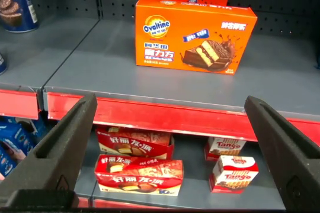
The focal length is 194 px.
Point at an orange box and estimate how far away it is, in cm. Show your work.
Pixel: (195, 35)
Edges: (135, 30), (247, 42)
Size in pixels = √((247 − 135)² + (42 − 30)²) = 113 px
True size ≈ 17.5 cm
Depth = focal length × true size / size in pixels = 194 × 17.5 / 113 = 30.0 cm
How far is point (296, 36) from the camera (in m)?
0.505
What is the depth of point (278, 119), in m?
0.098
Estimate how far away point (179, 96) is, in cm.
29.3
